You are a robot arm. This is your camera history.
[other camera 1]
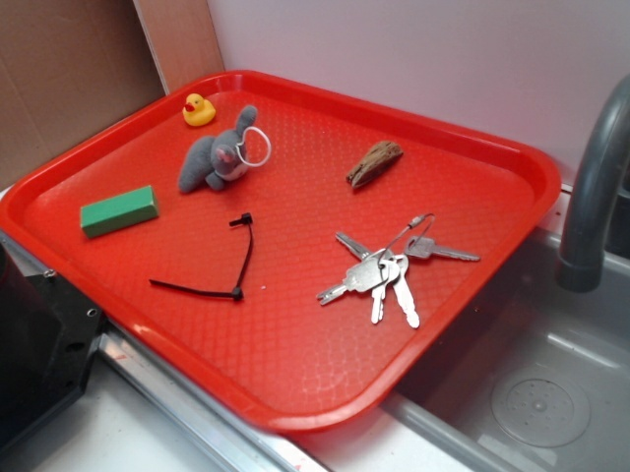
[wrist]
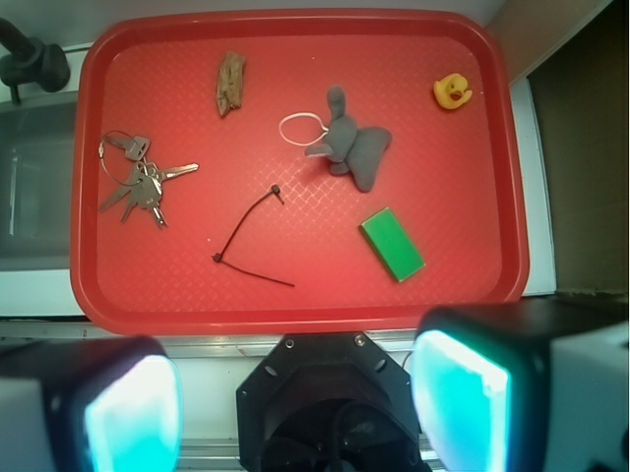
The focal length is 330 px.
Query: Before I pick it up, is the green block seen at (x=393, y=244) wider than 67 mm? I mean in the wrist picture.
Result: no
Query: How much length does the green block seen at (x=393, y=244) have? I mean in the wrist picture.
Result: The estimated length of the green block seen at (x=393, y=244) is 63 mm.
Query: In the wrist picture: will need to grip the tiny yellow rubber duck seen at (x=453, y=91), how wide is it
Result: In reality, the tiny yellow rubber duck seen at (x=453, y=91) is 33 mm wide.
